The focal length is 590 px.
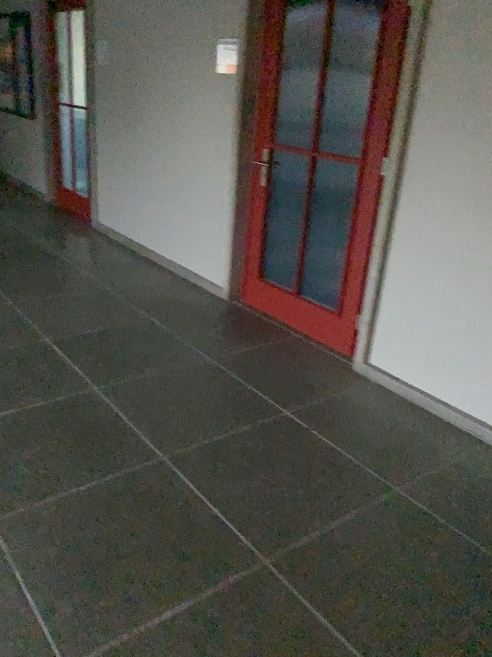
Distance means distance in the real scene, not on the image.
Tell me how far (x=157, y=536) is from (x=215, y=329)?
1828mm

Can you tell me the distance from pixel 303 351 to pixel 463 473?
4.09 ft

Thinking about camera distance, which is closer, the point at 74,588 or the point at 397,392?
the point at 74,588

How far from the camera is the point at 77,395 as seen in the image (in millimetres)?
2838

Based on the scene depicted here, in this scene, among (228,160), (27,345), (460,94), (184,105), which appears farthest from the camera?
(184,105)

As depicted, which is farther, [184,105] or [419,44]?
[184,105]

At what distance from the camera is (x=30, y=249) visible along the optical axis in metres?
4.95

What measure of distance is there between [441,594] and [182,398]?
1474mm

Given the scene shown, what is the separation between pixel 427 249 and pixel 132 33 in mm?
3269

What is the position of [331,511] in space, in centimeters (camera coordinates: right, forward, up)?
(32, 221, -68)

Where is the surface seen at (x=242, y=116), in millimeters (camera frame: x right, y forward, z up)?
(-20, 3832, 1393)

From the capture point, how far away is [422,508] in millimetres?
2253

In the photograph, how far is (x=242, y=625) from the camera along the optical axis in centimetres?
172

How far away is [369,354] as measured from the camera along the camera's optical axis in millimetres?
3246

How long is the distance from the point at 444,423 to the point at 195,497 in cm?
132

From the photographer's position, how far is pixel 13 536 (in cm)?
197

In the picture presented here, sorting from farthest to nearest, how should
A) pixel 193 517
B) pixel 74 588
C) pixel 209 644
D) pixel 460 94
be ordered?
pixel 460 94, pixel 193 517, pixel 74 588, pixel 209 644

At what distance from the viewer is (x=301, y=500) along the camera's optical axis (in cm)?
226

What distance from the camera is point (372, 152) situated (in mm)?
2904

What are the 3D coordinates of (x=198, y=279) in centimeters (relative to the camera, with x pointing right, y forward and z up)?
(-36, 448, 37)

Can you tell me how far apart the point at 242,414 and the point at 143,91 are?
10.1 ft

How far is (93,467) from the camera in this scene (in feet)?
7.70

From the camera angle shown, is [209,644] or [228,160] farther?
[228,160]
